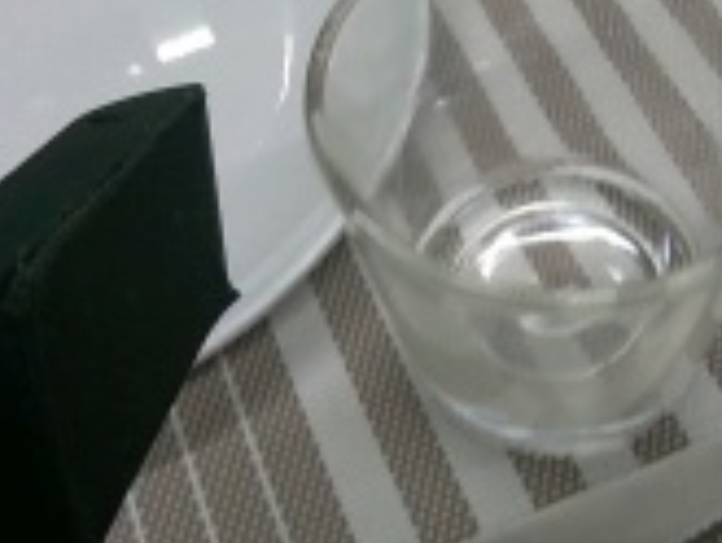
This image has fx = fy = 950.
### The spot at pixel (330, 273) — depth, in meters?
0.221 meters

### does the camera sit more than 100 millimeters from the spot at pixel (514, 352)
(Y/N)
Y

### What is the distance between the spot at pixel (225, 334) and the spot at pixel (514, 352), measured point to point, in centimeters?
7.5 centimeters

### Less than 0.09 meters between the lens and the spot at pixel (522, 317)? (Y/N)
N

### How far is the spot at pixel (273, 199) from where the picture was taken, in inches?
8.8 inches

